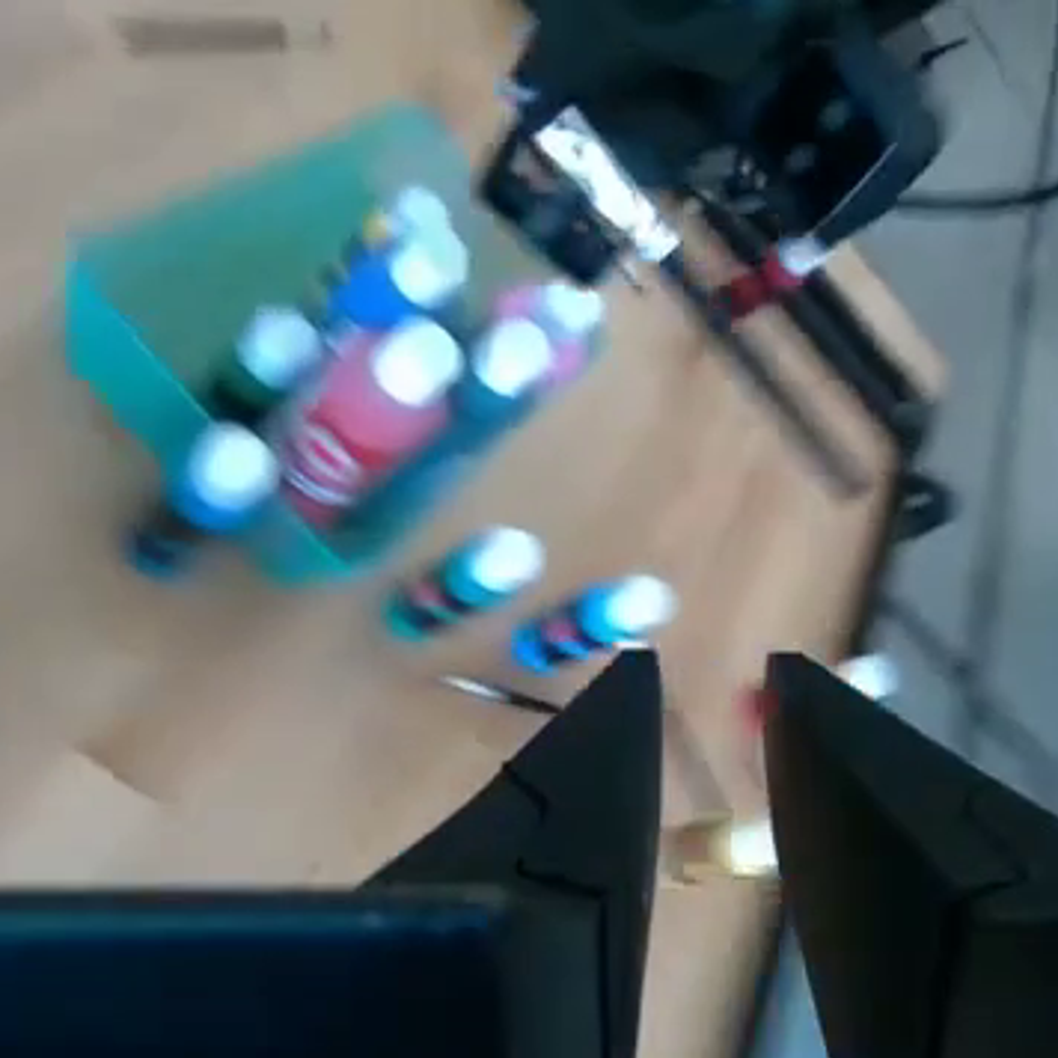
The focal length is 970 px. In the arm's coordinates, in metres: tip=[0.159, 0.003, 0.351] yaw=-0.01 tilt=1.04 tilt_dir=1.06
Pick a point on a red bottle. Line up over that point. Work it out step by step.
Red bottle: pixel (370, 414)
Spot straight below the gripper: (40, 938)
Offset right in the image ≈ 0.044 m
Offset up in the image ≈ 0.187 m
Image right, in the arm's axes = (cos(yaw), sin(yaw)) = (cos(-0.01), sin(-0.01)) = (1.000, -0.010)
Image up, in the arm's axes = (-sin(yaw), cos(yaw)) = (0.010, 1.000)
Move = offset right × image right + offset up × image up = 0.044 × (1.000, -0.010) + 0.187 × (0.010, 1.000) = (0.046, 0.187) m
New position = tip + move = (0.159, 0.003) + (0.046, 0.187) = (0.205, 0.190) m
Length of the move = √(0.046² + 0.187²) = 0.193 m
Lined up before the move (within 0.02 m)? 0.193 ≥ 0.02, so no
